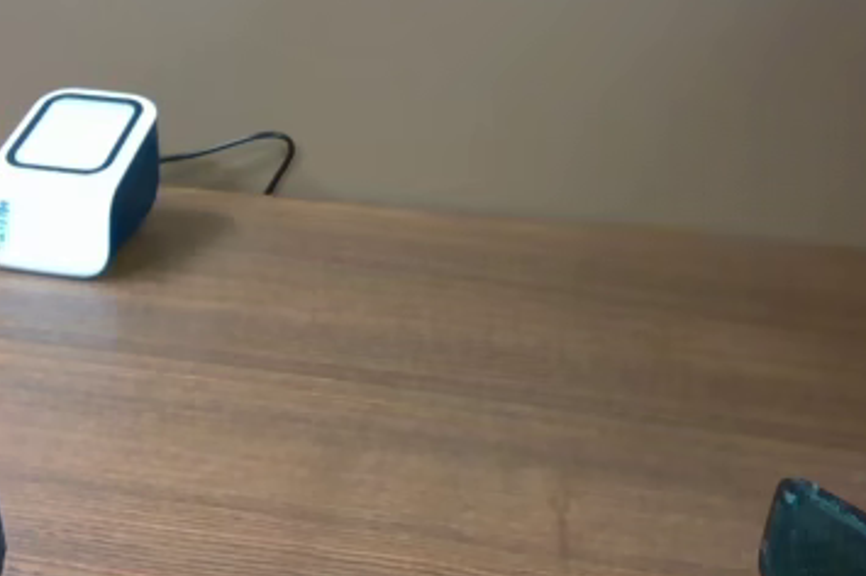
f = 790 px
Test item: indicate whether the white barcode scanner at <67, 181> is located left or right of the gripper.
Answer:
left
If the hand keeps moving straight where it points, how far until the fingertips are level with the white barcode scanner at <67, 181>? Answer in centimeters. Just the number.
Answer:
39
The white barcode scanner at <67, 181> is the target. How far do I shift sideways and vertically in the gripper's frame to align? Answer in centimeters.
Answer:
20 to the left and 11 down
